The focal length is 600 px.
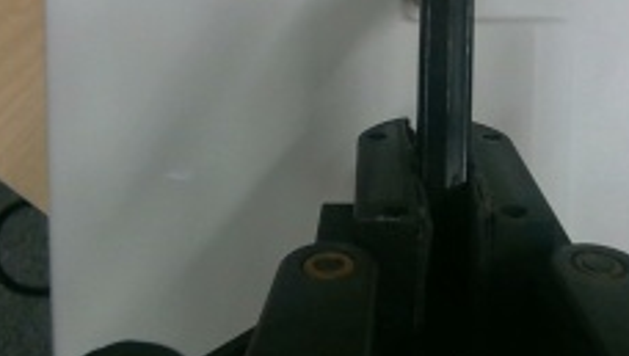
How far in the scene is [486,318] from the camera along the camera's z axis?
79mm

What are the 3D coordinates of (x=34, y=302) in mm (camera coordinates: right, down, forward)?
(-433, 192, 986)

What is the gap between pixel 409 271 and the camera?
0.08 metres

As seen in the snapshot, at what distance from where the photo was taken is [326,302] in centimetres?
7.0

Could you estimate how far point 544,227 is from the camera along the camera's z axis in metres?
0.08

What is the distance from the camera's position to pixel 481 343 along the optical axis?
0.261 feet

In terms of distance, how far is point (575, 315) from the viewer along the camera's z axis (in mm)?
65

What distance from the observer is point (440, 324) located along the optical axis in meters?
0.09

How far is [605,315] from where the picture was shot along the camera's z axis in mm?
63

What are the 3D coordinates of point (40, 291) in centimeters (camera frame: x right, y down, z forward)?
(-42.4, 17.5, 98.4)

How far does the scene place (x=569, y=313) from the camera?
6.6 centimetres

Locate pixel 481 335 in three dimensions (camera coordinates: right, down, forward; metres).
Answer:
(0.022, 0.021, 0.079)
